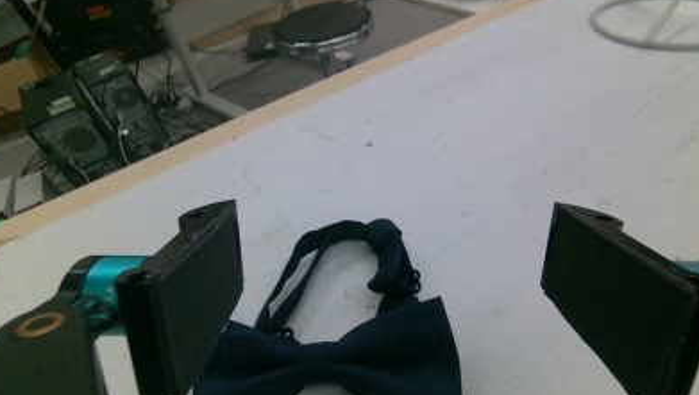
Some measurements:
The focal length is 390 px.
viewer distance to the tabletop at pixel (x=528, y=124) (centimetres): 29.2
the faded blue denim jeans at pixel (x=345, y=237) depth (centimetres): not visible
